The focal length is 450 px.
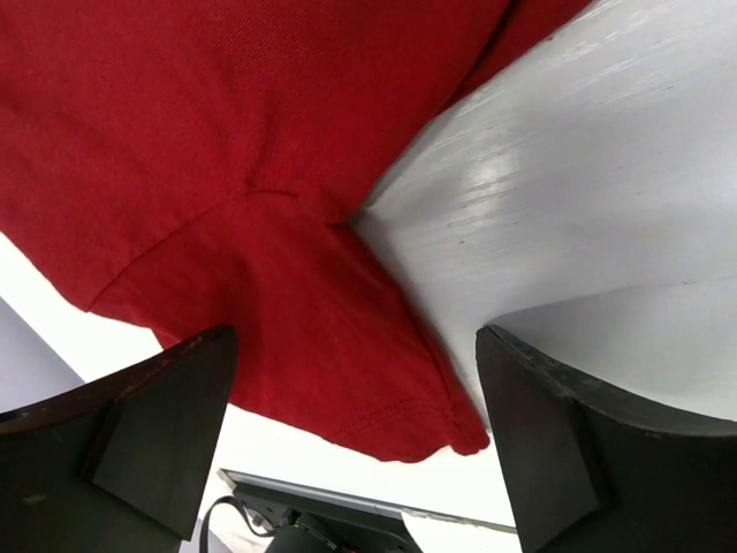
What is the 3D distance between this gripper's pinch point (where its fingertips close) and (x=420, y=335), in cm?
2.6

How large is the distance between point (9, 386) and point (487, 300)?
1.651ft

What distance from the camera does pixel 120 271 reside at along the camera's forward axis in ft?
0.629

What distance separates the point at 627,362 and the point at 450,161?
7.7 cm

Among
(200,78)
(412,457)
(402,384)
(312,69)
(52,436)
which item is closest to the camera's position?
(52,436)

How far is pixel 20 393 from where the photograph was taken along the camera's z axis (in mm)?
444

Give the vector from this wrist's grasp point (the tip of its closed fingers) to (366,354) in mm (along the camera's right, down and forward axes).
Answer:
(4, 12, 31)

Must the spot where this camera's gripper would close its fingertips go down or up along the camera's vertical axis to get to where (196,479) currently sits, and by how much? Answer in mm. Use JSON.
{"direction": "down", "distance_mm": 36}

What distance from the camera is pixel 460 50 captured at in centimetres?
9.6

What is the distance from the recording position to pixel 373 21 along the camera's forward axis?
10.2 cm

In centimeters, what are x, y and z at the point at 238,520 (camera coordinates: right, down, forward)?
(-13.5, 24.2, 45.5)

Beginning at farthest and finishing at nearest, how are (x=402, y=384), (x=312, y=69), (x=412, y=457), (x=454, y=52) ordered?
(x=412, y=457)
(x=402, y=384)
(x=312, y=69)
(x=454, y=52)

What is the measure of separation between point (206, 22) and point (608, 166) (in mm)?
112

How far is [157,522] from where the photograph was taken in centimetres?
9.7

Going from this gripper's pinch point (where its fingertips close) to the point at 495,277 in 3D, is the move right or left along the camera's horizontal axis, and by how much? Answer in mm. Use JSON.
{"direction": "right", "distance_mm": 43}

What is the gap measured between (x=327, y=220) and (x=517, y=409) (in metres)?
0.076

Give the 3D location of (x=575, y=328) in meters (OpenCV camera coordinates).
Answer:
(0.060, 0.013, 0.131)

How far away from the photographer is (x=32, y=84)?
17.6 centimetres

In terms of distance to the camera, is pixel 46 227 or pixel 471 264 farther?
pixel 46 227

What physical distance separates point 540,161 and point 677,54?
32 millimetres

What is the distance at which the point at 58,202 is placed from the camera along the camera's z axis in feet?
0.632

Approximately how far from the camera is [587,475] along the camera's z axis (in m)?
0.073

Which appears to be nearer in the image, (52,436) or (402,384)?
(52,436)

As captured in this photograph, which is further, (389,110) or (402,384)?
(402,384)

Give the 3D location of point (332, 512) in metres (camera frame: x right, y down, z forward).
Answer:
(-0.028, 0.160, 0.314)

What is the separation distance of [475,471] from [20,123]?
0.245 meters

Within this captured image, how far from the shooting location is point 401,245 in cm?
14.5
